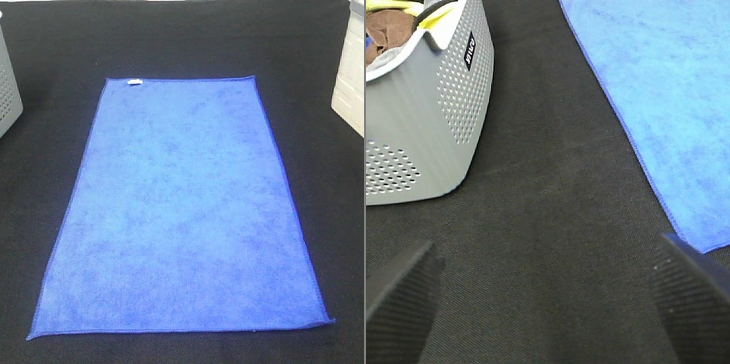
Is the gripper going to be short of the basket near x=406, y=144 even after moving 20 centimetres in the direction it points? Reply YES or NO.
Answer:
YES
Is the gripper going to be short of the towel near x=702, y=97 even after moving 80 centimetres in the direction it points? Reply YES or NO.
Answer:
NO
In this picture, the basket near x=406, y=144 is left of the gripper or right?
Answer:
left
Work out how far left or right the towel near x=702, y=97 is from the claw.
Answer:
21.7 centimetres to the right
